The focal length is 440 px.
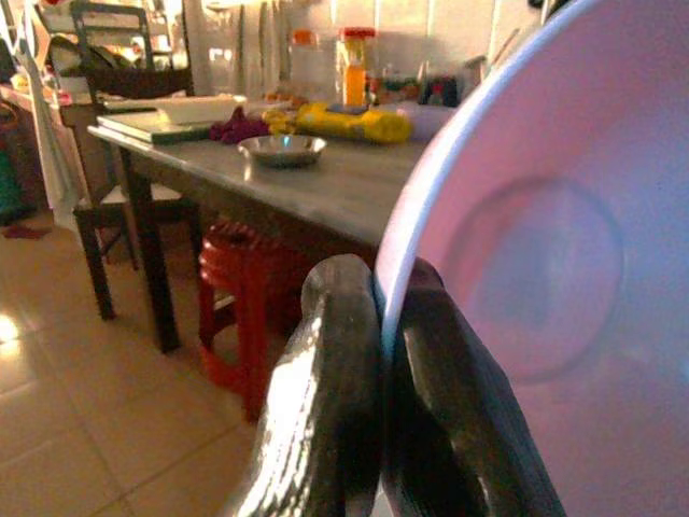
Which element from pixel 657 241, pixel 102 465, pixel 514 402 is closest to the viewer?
pixel 514 402

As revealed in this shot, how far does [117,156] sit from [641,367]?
1.205 metres

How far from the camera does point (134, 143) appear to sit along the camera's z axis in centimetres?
91.9

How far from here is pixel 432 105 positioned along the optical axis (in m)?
1.061

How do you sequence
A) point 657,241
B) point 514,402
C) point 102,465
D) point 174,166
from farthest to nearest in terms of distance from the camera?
1. point 102,465
2. point 174,166
3. point 657,241
4. point 514,402

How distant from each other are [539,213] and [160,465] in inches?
43.90

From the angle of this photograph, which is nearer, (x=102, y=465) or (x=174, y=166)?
(x=174, y=166)

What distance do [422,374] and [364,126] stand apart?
0.883 m

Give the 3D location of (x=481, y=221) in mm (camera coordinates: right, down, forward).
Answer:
(38, -9, 123)

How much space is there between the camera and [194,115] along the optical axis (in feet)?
3.273

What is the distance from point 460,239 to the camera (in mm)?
122

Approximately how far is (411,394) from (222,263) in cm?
99.4

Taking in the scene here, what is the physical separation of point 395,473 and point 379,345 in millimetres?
20

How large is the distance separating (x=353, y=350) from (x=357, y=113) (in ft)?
3.091

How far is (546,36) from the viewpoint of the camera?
6.4 cm

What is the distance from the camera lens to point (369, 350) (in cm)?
6.2

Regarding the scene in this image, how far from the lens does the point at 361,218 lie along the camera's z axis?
512mm

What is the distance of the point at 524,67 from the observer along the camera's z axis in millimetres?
67

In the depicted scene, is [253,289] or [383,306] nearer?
[383,306]

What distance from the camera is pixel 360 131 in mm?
909

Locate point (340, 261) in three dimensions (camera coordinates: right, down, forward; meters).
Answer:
(-0.001, 0.002, 0.085)

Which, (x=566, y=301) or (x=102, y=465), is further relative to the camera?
(x=102, y=465)

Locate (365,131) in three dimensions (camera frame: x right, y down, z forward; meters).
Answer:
(0.038, -0.251, 0.900)
